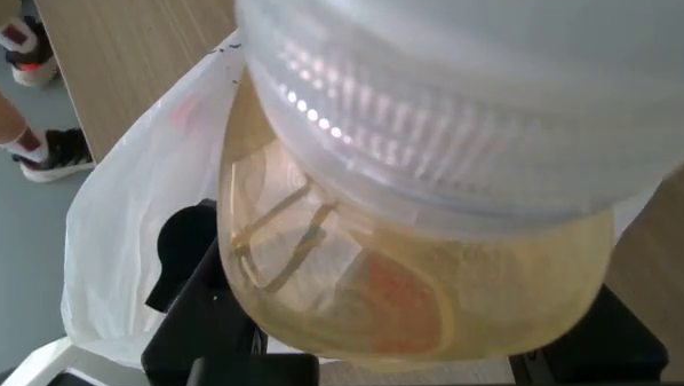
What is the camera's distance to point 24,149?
2.877 ft

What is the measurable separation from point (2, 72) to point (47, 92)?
0.479ft

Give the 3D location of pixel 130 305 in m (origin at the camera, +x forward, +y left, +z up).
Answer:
(0.226, 0.129, -0.069)

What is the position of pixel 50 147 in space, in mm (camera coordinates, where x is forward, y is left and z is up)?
(895, 708, 111)

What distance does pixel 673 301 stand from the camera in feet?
0.76

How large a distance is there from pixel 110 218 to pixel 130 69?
0.14 metres

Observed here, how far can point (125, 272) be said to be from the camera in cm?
22.6

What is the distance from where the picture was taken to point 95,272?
21.3cm

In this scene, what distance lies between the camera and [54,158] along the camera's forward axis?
35.07 inches

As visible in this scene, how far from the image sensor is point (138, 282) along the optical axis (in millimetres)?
229

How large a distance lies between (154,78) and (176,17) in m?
0.06

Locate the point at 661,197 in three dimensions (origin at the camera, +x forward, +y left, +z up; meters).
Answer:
(0.259, -0.225, -0.003)

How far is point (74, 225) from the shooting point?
0.20m

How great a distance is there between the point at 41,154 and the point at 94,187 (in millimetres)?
900

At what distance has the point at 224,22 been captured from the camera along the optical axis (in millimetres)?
308

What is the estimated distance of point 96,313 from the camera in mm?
209

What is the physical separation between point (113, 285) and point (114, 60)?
0.18m
